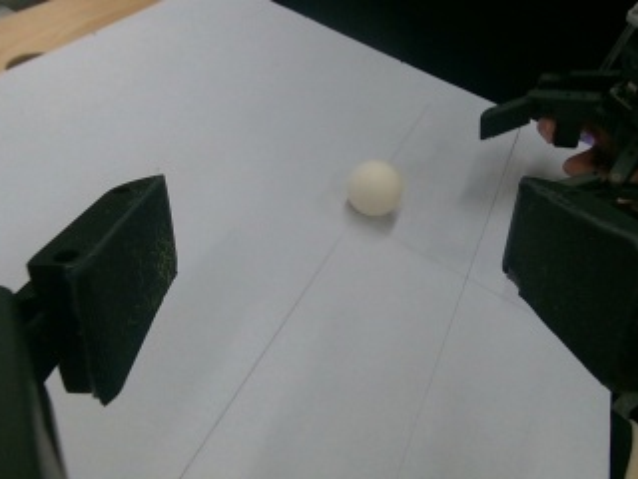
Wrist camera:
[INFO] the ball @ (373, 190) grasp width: 4.0 centimetres
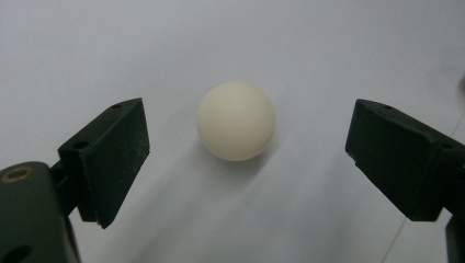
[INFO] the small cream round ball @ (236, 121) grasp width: 3.8 centimetres
